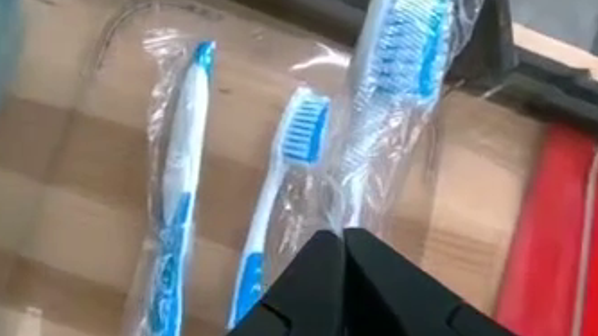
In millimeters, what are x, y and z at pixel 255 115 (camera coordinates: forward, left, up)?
(225, 17, 20)

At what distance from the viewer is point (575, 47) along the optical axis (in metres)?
0.238

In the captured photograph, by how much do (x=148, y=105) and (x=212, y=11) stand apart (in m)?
0.046

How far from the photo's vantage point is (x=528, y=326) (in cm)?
23.3

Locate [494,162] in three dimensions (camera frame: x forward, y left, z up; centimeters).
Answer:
(24.4, -8.2, 0.2)

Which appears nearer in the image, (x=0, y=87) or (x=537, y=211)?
(x=0, y=87)

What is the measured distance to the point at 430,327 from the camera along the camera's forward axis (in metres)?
0.068

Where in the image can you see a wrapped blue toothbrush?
(399, 40)

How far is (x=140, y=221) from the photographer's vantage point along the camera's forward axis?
21.0 cm

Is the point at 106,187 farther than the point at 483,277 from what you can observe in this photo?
No

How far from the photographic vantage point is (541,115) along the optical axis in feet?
0.823

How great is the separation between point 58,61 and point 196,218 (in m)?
0.077

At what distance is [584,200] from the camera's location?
0.812ft

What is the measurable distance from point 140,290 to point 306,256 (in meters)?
0.131

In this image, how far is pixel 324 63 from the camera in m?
0.234

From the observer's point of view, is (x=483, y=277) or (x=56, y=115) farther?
(x=483, y=277)

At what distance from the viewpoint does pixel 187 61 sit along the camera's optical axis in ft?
0.724
